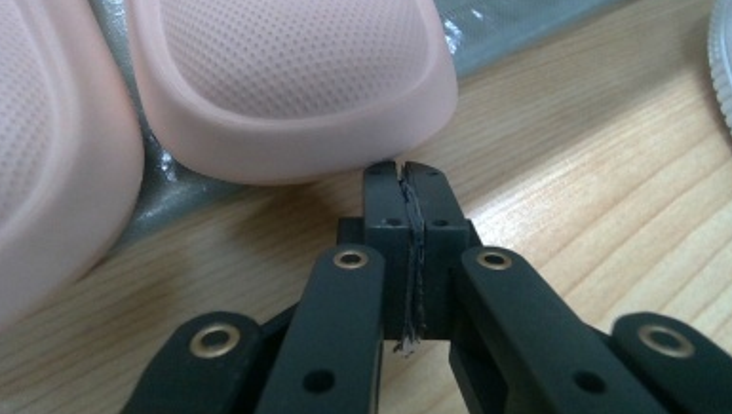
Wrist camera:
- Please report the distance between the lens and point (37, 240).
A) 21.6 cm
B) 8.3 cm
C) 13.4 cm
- B
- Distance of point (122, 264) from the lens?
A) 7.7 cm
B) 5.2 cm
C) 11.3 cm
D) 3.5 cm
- C
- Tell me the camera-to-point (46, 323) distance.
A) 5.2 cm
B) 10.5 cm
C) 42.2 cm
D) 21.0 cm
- B
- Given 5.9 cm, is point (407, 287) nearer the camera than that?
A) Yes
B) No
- B
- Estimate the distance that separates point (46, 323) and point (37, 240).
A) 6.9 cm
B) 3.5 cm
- B
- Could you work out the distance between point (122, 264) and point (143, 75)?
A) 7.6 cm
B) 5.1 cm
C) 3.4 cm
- B
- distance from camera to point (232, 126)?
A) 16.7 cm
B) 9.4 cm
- B
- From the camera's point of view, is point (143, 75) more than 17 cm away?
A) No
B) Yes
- A
